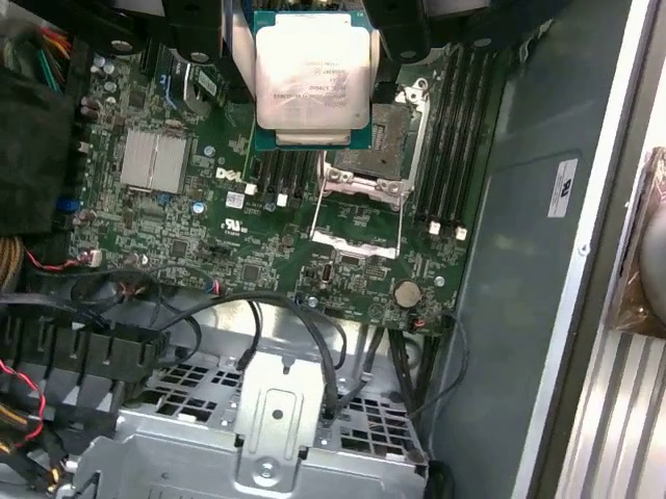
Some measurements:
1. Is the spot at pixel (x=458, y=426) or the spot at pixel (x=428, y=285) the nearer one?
spot at pixel (x=458, y=426)
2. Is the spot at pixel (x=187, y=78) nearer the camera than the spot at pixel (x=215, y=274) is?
Yes
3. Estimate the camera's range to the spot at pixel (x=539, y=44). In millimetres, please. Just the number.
280
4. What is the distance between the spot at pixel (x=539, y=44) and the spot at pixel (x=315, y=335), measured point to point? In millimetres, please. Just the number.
249
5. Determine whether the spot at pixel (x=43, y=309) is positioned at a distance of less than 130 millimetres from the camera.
No
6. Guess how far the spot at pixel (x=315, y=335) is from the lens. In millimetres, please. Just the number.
271
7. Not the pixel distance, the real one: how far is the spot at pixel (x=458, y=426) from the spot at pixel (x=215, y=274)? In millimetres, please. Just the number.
207
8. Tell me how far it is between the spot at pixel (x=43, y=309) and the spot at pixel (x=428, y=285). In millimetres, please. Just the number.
265
